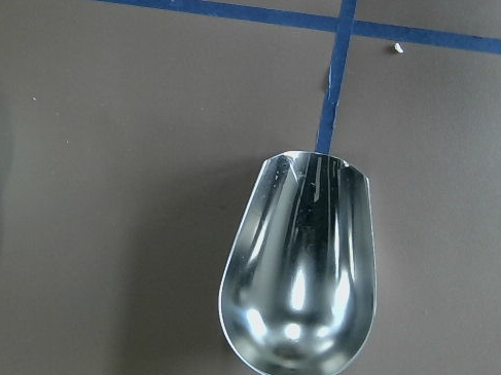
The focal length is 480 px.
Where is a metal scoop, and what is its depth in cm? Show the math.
Location: (296, 300)
Endpoints: (219, 297), (374, 297)
Span in pixels = 374 - 219 = 155 px
True span ≈ 10.0 cm
Distance from the camera = focal length · true span / span in pixels = 480 · 10.0 / 155 = 31.0 cm
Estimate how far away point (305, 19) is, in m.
0.332
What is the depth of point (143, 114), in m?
0.346
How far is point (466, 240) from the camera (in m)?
0.325
